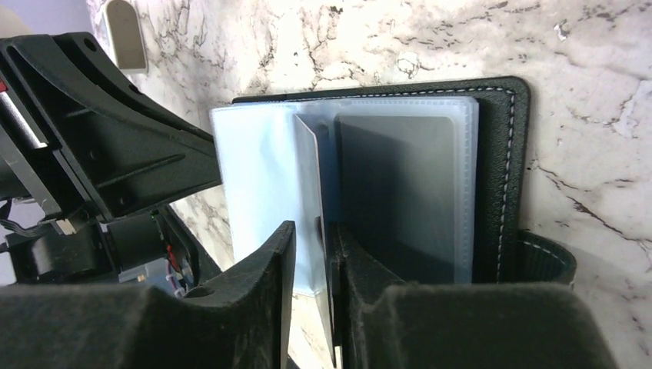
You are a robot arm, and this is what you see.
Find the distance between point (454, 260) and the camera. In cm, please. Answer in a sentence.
Along the camera's viewing axis, point (454, 260) is 10.1 cm out.
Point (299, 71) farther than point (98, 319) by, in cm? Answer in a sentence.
How much farther point (299, 71) is than point (98, 319) from the camera: 11.8 cm.
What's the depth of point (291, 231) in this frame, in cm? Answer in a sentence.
Point (291, 231) lies at roughly 13.4 cm from the camera.
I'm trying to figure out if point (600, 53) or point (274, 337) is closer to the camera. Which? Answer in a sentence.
Out of point (600, 53) and point (274, 337), closest to the camera is point (600, 53).
